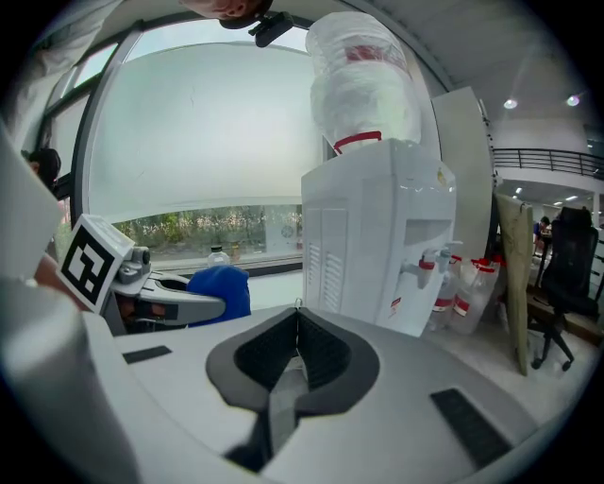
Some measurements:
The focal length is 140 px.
### In this photo, does pixel 187,321 lie less than 20 centimeters from the point the shot was taken from?
yes

### Can you tell how far pixel 243,287 is from the camera?
19.2 centimeters

### Which sits further from the lens, pixel 182,312 or pixel 325,252?
pixel 325,252

### Pixel 173,268 or pixel 212,265: which one is farther away from the camera?
pixel 173,268

### please estimate depth for pixel 364,310
19.1 centimeters

### How far do you reckon pixel 187,321 is from pixel 325,252?
25.4 centimeters

### Please give distance of pixel 182,312 from pixel 243,287.
8.6 centimeters

### What is the direct line distance between pixel 364,310 and pixel 212,265?
50.5 centimeters

